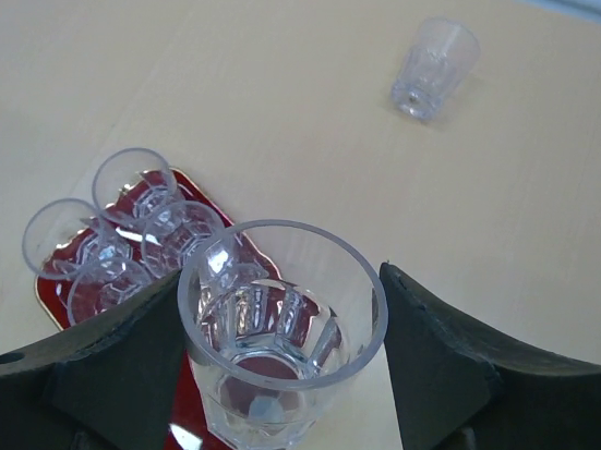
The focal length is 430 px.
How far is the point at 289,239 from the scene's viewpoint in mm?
156

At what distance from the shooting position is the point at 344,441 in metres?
0.338

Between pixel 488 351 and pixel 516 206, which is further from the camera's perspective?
pixel 516 206

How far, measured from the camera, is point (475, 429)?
0.066 metres

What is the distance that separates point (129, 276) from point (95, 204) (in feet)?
0.280

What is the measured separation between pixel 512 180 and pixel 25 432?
1.359 feet

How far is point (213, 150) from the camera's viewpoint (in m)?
0.420

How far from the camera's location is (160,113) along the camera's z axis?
435 mm

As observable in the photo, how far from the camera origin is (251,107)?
0.432 m

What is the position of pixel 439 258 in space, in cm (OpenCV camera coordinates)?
(12.1, 2.9, 37.6)

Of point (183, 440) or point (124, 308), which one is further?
point (183, 440)

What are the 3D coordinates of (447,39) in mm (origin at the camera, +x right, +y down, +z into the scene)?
(130, -163, 376)

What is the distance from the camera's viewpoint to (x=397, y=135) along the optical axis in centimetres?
41.3

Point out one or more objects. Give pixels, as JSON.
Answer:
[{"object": "held glass", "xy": [278, 339]}]

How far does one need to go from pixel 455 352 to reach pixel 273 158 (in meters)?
0.353

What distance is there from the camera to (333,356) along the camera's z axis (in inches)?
6.55

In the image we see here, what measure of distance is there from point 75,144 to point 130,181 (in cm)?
7.7

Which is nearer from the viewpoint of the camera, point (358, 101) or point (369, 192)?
point (369, 192)
